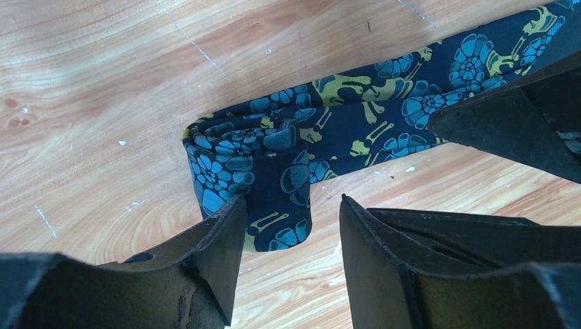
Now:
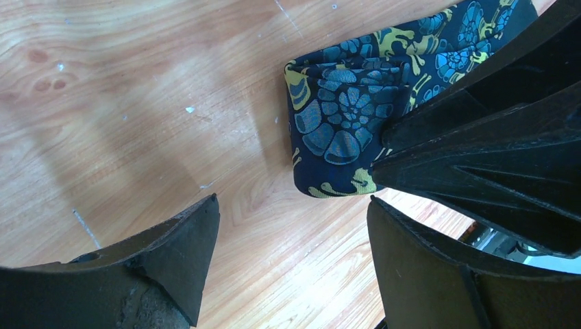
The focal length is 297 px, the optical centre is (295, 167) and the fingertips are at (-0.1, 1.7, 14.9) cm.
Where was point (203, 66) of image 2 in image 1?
[132, 109]
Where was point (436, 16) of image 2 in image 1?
[403, 58]
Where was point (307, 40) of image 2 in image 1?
[236, 85]
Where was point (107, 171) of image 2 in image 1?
[59, 183]
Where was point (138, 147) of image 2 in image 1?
[81, 168]
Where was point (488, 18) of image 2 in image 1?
[505, 50]
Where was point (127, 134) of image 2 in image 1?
[73, 158]
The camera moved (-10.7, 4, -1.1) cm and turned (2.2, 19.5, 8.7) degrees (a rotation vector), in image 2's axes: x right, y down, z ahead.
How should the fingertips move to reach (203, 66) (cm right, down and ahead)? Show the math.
Match in image 1: (132, 109)
Lens distortion: small
Corrected for the turn = (132, 109) rotated by (-2.2, -19.5, -8.7) degrees = (-45, 147)
Disparity in x = -45 − 203 = -248 px
Pixels from centre = -45 − 295 = -340 px
Depth = (focal length × move right − pixels from centre × move ahead) ÷ disparity = (297 × (-10.7) − (-340) × (-1.1)) ÷ (-248) = (-3177.9 − 374) ÷ (-248) = -3551.9 ÷ (-248) = 14.3 cm
Right of the camera = (x − centre x) × depth ÷ focal length = (203 − 295) × 14.3 ÷ 297 = -4.4 cm
Down from the camera = (y − centre y) × depth ÷ focal length = (66 − 167) × 14.3 ÷ 297 = -4.9 cm
Offset = (right, down, depth) − fingertips = (-4.4, -4.9, 14.3) − (-0.1, 1.7, 14.9) = (-4.3, -6.6, -0.6) cm
Would closing now pinch that exact spot? no
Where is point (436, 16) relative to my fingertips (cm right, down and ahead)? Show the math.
Match in image 1: (403, 58)
Lens distortion: small
Corrected for the turn = (403, 58) rotated by (-2.2, -19.5, -8.7) degrees = (282, 69)
Disparity in x = 282 − 436 = -154 px
Pixels from centre = 282 − 295 = -13 px
Depth = (focal length × move right − pixels from centre × move ahead) ÷ disparity = (297 × (-10.7) − (-13) × (-1.1)) ÷ (-154) = (-3177.9 − 14.3) ÷ (-154) = -3192.2 ÷ (-154) = 20.7 cm
Right of the camera = (x − centre x) × depth ÷ focal length = (436 − 295) × 20.7 ÷ 297 = 9.8 cm
Down from the camera = (y − centre y) × depth ÷ focal length = (16 − 167) × 20.7 ÷ 297 = -10.5 cm
Offset = (right, down, depth) − fingertips = (9.8, -10.5, 20.7) − (-0.1, 1.7, 14.9) = (9.9, -12.2, 5.8) cm
Would closing now pinch that exact spot? no
